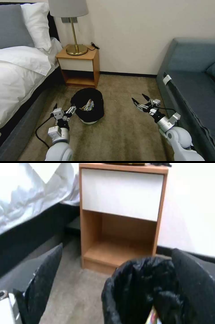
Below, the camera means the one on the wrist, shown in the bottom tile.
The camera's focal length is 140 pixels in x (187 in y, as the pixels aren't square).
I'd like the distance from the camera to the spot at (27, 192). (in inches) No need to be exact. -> 18in
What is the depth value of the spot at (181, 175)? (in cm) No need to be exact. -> 85cm
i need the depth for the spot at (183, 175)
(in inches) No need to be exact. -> 33in
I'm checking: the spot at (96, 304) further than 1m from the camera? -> No
